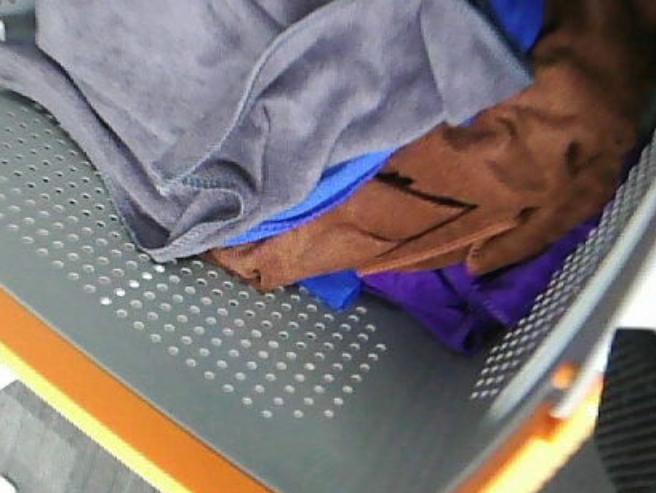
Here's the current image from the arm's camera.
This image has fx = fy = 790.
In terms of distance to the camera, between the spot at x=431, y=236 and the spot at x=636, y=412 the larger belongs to the spot at x=431, y=236.
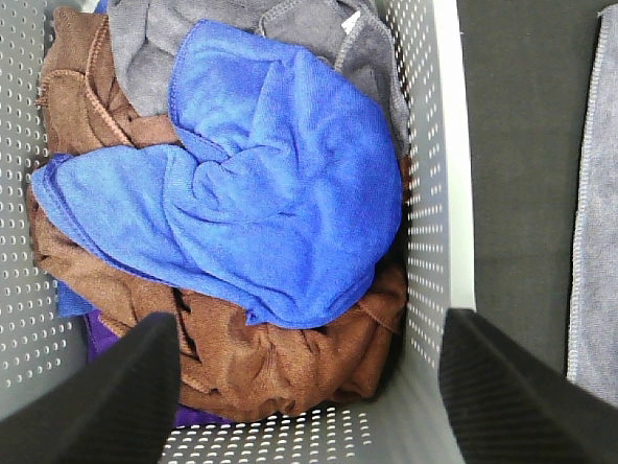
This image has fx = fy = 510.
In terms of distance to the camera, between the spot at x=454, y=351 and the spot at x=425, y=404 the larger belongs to the spot at x=425, y=404.
